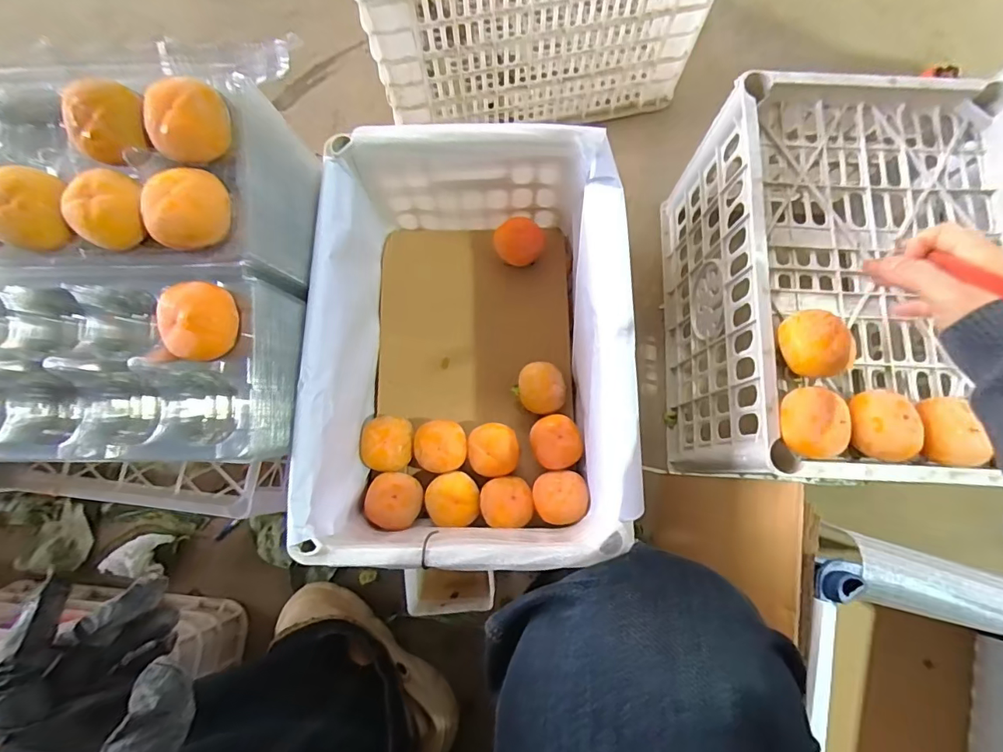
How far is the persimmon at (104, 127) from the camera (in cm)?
33.1
